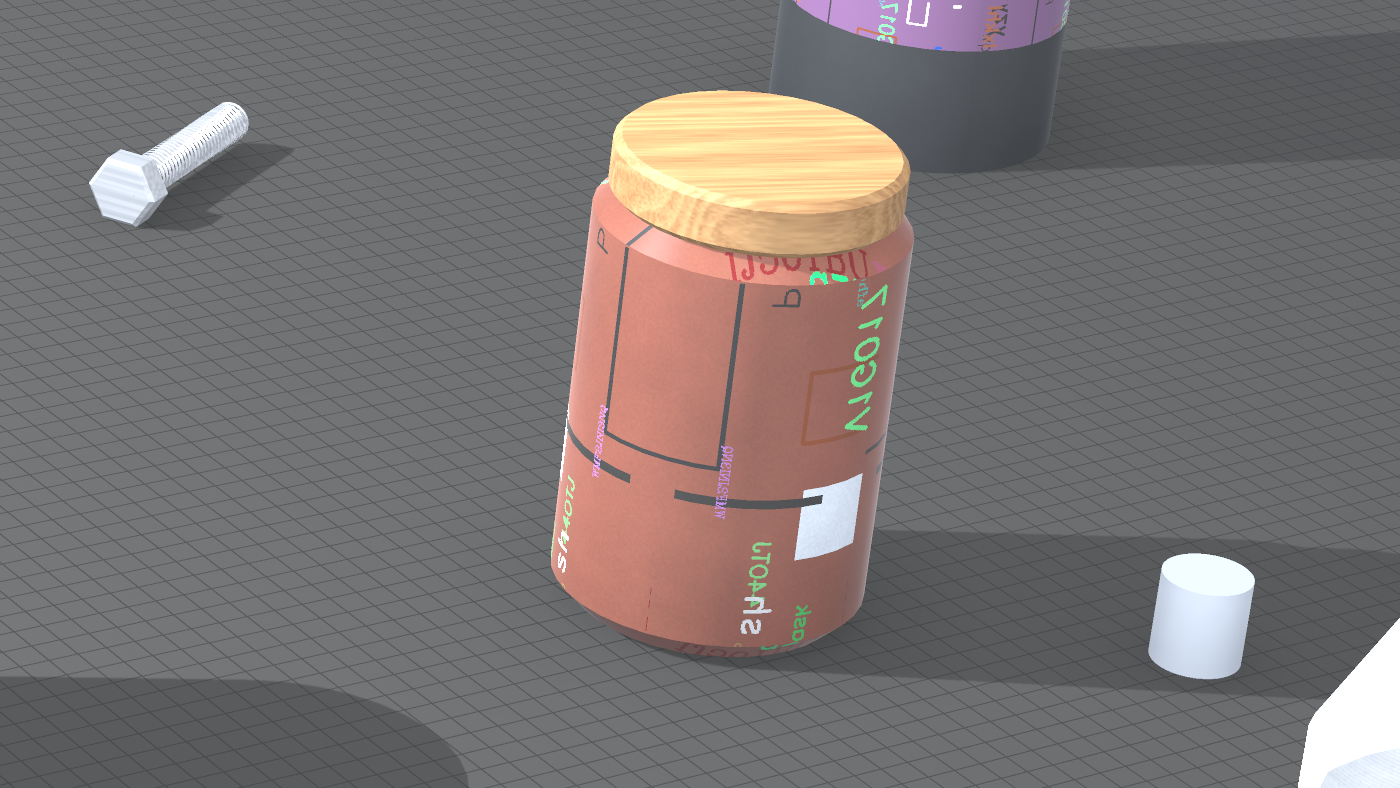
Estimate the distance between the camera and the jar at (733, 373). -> 1.60 meters
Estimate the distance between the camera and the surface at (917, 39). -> 1.93 meters
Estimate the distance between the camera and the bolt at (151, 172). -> 1.84 meters
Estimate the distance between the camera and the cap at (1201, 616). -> 1.65 meters
